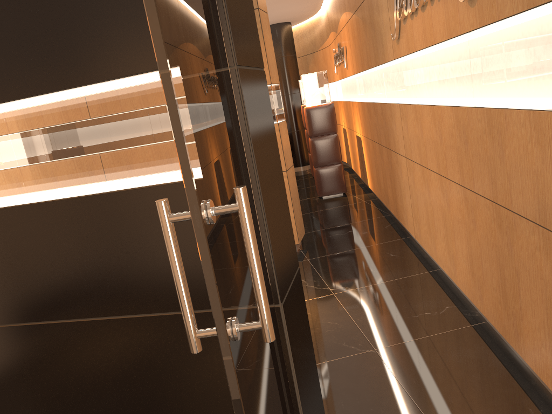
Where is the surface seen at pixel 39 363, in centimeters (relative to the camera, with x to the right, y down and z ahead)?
(-105, 69, 212)

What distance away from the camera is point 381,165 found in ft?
19.8

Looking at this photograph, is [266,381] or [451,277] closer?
[266,381]

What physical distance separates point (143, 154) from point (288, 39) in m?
9.52

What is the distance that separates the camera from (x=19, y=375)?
2.16 metres

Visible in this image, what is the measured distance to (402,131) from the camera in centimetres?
457

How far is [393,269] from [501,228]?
1880 millimetres

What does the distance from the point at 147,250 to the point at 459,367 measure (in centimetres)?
197

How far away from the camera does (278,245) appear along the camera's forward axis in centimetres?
186

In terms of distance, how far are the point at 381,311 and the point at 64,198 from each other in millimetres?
2527

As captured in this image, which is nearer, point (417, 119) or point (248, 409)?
point (248, 409)

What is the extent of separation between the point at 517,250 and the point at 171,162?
1.78 m

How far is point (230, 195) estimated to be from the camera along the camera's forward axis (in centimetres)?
120

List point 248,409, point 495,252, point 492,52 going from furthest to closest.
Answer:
point 495,252 > point 492,52 > point 248,409

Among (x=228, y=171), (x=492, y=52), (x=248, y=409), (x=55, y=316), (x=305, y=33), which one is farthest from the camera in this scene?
(x=305, y=33)

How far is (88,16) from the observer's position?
5.51ft

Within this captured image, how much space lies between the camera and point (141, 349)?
6.51 feet

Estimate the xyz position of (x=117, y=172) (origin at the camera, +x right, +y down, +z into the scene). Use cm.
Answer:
(-60, -13, 181)

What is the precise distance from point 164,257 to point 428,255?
333 centimetres

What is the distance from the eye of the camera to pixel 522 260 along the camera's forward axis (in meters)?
2.38

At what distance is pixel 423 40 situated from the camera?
11.2 ft

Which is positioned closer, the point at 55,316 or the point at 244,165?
the point at 244,165

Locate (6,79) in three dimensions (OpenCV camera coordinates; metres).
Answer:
(-1.02, -0.48, 1.81)
